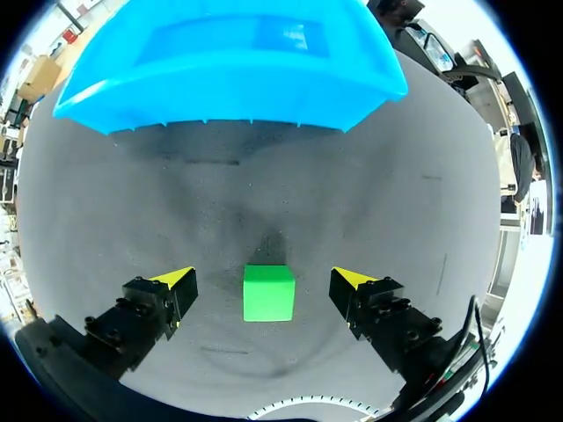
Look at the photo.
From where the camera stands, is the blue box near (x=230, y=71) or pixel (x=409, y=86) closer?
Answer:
the blue box near (x=230, y=71)
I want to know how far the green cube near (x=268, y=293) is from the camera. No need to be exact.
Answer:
approx. 0.09 meters
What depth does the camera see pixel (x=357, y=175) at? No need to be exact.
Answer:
approx. 0.13 meters
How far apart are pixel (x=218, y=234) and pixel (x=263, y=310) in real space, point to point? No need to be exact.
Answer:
approx. 0.06 meters
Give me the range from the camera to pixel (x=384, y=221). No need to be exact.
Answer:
approx. 0.13 meters
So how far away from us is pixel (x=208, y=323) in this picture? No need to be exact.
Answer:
approx. 0.12 meters
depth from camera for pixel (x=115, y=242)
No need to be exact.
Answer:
approx. 0.11 meters
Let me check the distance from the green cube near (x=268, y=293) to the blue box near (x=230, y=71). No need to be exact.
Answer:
approx. 0.11 meters
